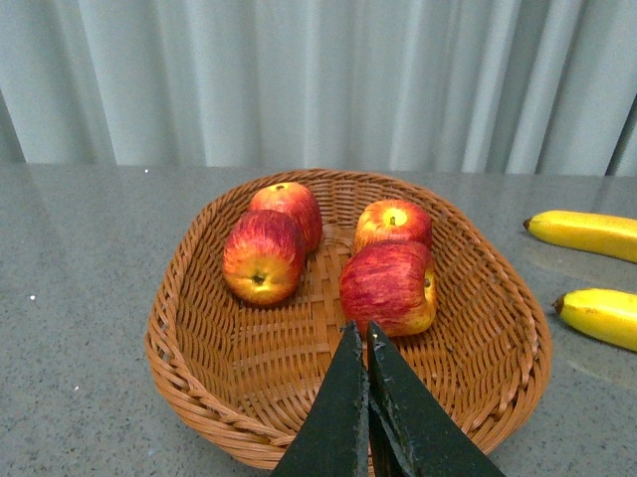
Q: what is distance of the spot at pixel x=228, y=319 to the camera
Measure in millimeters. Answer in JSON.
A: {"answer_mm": 299}
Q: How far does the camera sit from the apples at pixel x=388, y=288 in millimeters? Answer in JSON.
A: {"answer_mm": 253}
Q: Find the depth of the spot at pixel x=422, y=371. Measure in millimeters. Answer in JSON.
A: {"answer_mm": 264}
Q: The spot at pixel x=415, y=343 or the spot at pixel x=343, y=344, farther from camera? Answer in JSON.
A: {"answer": "spot at pixel x=415, y=343"}
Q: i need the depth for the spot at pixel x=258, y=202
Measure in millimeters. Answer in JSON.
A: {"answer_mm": 355}
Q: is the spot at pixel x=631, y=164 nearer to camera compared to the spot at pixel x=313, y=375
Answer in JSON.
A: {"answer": false}
